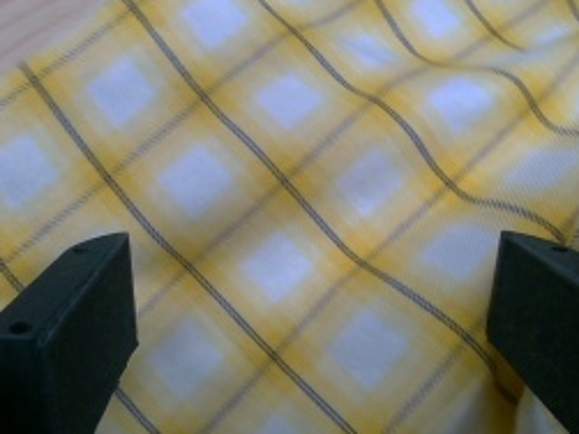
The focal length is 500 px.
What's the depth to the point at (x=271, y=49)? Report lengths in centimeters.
Along the camera's viewing axis, the point at (x=271, y=49) is 13.3 centimeters out.
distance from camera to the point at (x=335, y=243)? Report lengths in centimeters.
The camera sees the point at (x=335, y=243) at a depth of 13.5 centimeters.
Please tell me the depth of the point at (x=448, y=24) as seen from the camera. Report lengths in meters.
Relative to the camera, the point at (x=448, y=24) sits at a depth of 0.151 meters.
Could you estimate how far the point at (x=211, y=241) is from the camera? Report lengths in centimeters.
Along the camera's viewing axis, the point at (x=211, y=241) is 12.4 centimeters out.
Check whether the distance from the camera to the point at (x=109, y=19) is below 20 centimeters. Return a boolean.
true
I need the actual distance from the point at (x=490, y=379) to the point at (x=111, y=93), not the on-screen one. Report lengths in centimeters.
The estimated distance from the point at (x=111, y=93) to the point at (x=490, y=379) is 11.6 centimeters.
